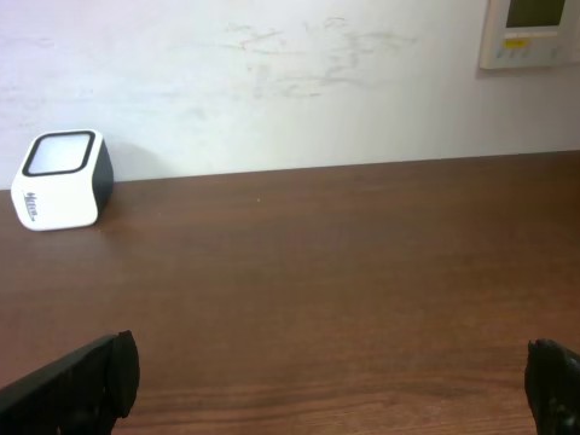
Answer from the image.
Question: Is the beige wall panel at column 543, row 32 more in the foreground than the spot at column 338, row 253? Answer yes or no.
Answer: No

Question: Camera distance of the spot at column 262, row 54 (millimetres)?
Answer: 555

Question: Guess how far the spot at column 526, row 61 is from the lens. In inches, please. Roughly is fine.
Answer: 23

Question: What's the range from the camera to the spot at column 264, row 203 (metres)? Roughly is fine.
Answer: 0.54

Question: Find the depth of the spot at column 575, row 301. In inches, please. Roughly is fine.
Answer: 13

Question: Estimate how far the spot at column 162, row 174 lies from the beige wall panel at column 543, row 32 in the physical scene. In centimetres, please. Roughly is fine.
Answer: 62

